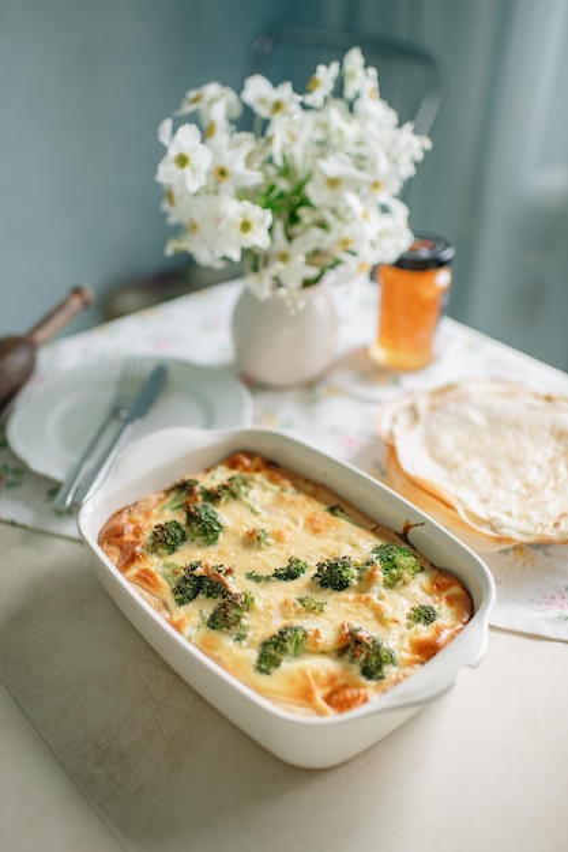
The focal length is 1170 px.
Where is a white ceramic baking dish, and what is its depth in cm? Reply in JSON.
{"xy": [222, 686], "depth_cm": 76.4}
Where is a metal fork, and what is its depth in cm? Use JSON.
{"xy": [113, 413], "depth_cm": 105.9}
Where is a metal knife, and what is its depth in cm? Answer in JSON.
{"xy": [123, 432], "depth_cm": 103.1}
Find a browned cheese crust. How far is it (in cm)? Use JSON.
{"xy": [282, 588], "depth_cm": 84.4}
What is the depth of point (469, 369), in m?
1.137
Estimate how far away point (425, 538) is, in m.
0.859
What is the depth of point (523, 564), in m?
0.922
